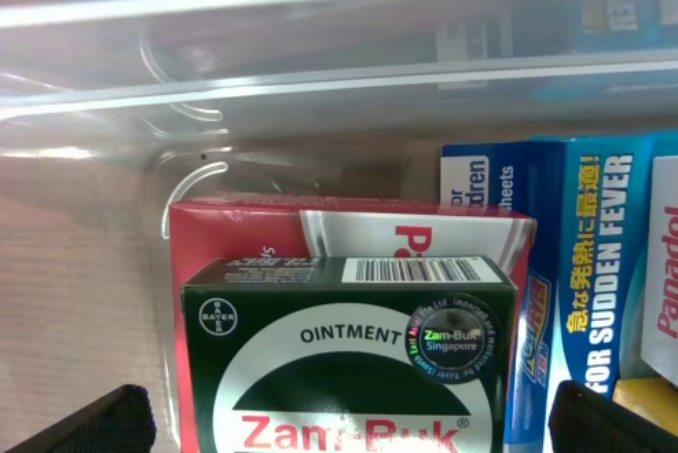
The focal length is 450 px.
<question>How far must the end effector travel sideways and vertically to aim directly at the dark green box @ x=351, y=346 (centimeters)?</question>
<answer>right 0.3, up 1.9</answer>
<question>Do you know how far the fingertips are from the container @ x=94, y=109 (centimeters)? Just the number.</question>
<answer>11.7</answer>
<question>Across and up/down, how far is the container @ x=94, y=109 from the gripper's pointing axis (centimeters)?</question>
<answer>left 7.6, up 5.0</answer>
